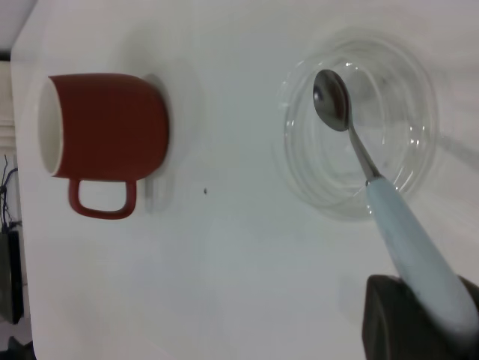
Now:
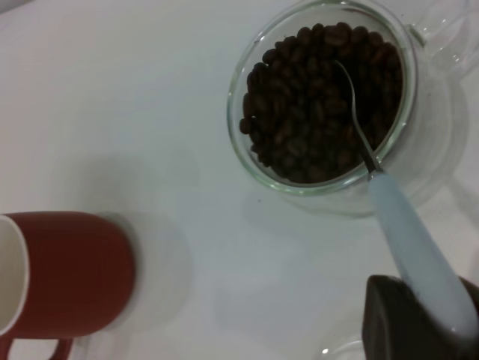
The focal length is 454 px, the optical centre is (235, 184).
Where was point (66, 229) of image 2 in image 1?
[94, 81]
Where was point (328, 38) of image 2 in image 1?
out of view
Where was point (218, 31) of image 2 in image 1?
out of view
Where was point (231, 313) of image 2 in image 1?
[233, 111]
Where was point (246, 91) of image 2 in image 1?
out of view
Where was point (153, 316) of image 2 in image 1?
[186, 146]
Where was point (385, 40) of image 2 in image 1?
out of view
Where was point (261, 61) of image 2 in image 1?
out of view
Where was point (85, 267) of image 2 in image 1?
[114, 108]
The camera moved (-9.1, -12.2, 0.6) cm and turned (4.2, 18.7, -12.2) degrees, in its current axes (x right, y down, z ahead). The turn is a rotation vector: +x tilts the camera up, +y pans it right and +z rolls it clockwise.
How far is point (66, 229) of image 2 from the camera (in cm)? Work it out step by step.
In image 1: (94, 81)
Lens distortion: small
With the camera's turn undone = (94, 81) rotated by (-4.2, -18.7, 12.2) degrees = (-61, 53)
Parallax in y = 53 - 229 = -176 px
Pixels from centre = 53 - 184 = -131 px
Depth = (focal length * move down - pixels from centre * move ahead) / parallax = (454 * (-12.2) - (-131) * 0.6) / (-176) = (-5538.8 - (-78.6)) / (-176) = -5460.2 / (-176) = 31.0 cm
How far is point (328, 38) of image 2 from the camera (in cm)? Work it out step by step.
In image 1: out of view, so can't triangulate
Depth: about 20.3 cm
